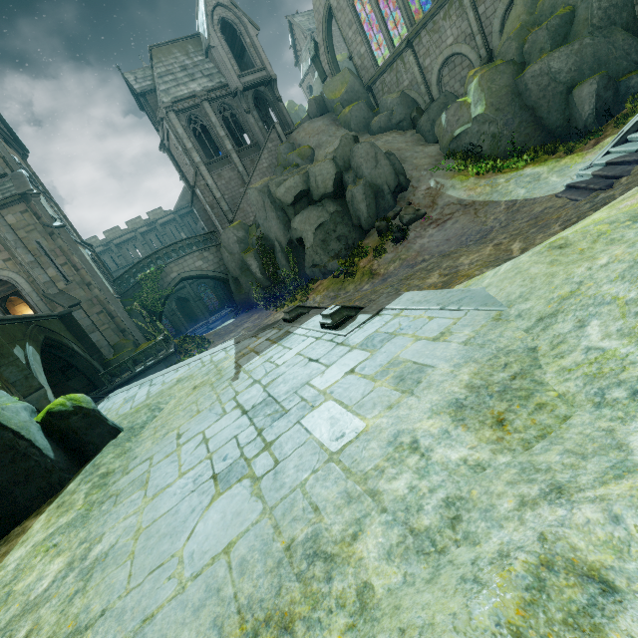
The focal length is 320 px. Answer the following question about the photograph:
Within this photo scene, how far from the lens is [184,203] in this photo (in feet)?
151

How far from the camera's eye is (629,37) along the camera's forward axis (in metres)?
13.5

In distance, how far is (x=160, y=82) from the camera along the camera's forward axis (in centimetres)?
2864

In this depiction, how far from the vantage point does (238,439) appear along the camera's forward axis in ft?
16.1

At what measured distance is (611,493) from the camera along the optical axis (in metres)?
1.72

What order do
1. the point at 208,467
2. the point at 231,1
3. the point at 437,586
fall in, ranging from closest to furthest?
the point at 437,586 → the point at 208,467 → the point at 231,1

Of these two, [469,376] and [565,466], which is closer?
[565,466]

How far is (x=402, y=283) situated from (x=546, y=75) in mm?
13141

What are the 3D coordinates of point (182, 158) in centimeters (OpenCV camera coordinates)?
(-1362, -1612, 3194)

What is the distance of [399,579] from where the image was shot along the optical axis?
2.08 m

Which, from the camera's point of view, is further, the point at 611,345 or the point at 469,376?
the point at 469,376

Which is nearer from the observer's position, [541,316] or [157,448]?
[541,316]

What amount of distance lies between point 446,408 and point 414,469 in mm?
785

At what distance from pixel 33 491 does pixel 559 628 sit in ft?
27.6

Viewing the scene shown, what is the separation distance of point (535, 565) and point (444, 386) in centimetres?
209

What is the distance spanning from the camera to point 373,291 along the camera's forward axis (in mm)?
12203

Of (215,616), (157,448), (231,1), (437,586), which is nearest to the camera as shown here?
(437,586)

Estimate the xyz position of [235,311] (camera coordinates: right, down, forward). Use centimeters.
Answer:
(-807, -73, 3094)

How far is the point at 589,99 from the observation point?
1385cm

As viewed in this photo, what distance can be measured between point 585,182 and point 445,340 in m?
10.3

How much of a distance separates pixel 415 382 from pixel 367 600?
2.33 meters

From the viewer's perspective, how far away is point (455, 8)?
20047 millimetres

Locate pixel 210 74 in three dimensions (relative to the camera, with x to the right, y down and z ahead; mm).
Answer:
(-10156, -22980, 29953)
